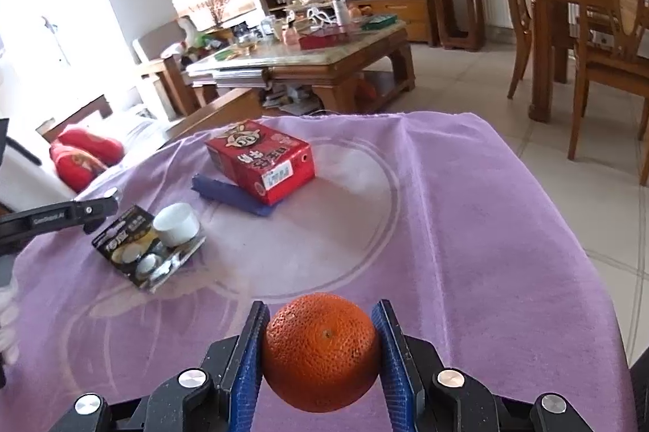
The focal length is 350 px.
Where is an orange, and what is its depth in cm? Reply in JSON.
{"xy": [321, 345], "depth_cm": 9.7}
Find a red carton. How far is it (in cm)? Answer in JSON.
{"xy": [264, 160], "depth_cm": 25.6}
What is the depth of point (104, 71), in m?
2.676
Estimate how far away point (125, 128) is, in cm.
191.1
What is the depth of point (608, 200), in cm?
105.1
